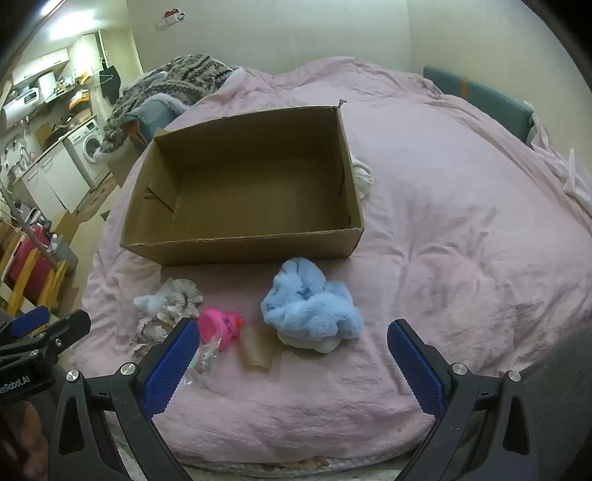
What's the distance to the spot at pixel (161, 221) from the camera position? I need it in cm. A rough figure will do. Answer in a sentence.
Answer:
The camera sees the spot at pixel (161, 221) at a depth of 31 cm.
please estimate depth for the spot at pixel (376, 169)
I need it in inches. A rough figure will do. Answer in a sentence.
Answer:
Relative to the camera, the spot at pixel (376, 169) sits at a depth of 16 in.
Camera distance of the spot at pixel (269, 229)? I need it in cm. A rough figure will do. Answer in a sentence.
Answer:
In camera coordinates, the spot at pixel (269, 229) has a depth of 31 cm.
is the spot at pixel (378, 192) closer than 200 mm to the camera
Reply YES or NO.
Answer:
NO.
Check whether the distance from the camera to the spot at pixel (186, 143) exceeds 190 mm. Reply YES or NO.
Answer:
YES.
